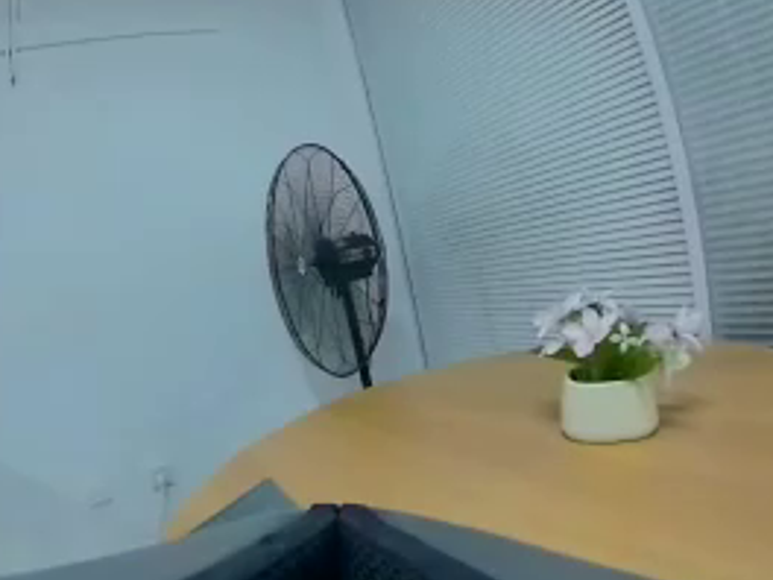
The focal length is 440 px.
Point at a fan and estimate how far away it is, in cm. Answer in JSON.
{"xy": [326, 265], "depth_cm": 145.4}
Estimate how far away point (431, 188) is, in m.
1.497
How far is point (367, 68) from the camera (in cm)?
166.5
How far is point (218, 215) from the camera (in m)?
1.673
